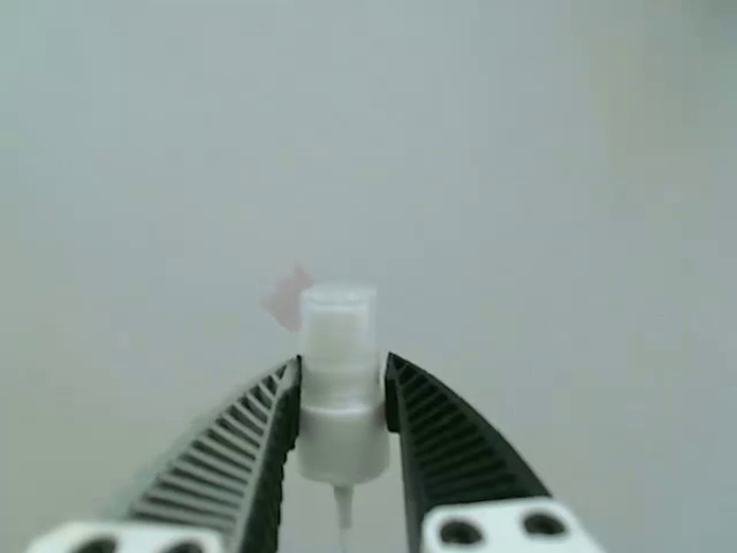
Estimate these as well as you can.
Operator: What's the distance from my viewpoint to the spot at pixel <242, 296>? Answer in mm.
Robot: approx. 518 mm
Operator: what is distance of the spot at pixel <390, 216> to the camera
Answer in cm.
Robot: approx. 51.8 cm
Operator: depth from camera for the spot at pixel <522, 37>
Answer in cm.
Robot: approx. 51.7 cm
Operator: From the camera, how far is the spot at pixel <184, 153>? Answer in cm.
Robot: approx. 48.0 cm
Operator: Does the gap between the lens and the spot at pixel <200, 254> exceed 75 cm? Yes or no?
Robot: no
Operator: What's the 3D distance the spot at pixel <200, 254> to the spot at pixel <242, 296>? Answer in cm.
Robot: approx. 5.8 cm
